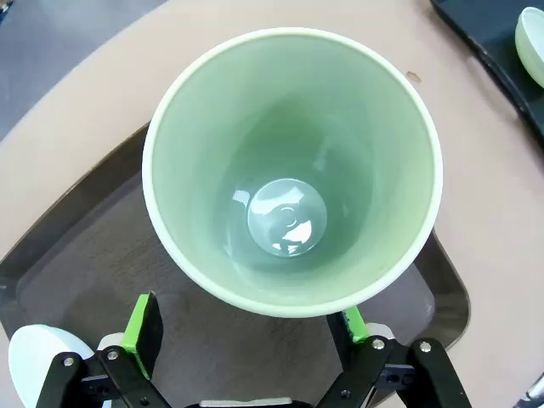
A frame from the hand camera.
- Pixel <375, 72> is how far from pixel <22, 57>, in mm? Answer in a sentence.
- A string stretched from pixel <22, 57> to pixel <375, 72> would measure 468 mm.
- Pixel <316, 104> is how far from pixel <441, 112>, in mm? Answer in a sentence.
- A string stretched from pixel <441, 112> to pixel <316, 104> would measure 199 mm.
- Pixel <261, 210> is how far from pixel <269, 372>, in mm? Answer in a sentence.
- A string stretched from pixel <269, 372> to pixel <261, 210> would measure 135 mm.
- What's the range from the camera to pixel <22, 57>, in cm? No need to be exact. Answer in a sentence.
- The distance from the camera to pixel <22, 57> is 30 cm.
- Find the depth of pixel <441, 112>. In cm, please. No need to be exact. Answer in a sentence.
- The estimated depth of pixel <441, 112> from the camera is 25 cm.
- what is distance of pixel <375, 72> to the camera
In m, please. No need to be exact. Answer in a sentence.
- The estimated depth of pixel <375, 72> from the camera is 0.09 m.
